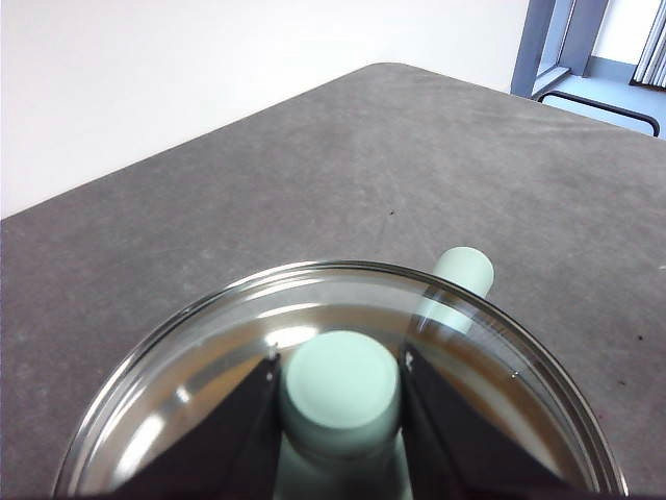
In camera coordinates, the spot at (260,149) has a depth of 592 mm.
The distance from the spot at (33,169) to the mint-green knob near (341,383) is 499 mm.
Comparing how far the spot at (639,352) and the mint-green knob near (341,383) are from the camera, the farther is the spot at (639,352).
Between the spot at (13,332) and the spot at (33,169), the lens is nearest to the spot at (13,332).
